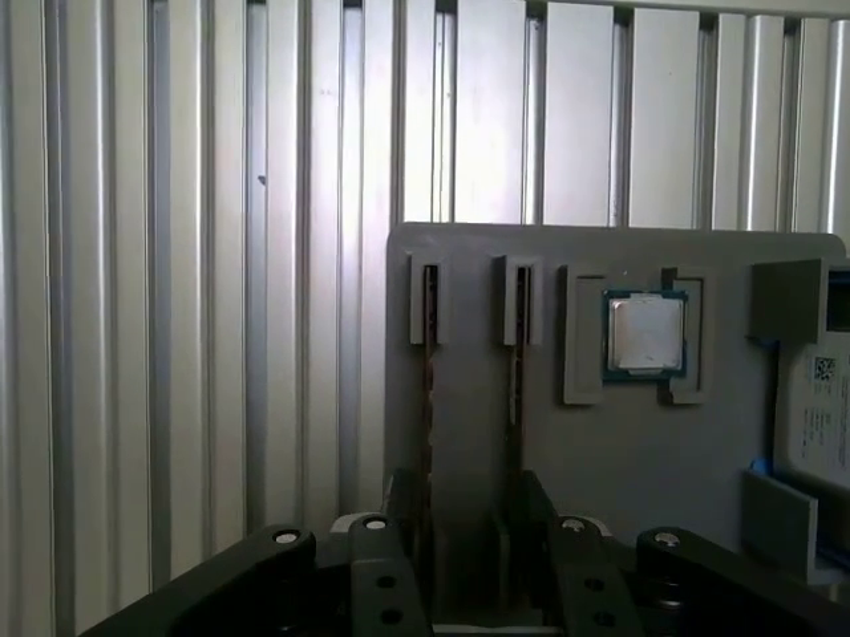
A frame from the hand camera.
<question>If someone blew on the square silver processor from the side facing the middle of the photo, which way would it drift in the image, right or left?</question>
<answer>right</answer>
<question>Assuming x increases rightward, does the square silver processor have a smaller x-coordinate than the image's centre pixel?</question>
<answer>no</answer>
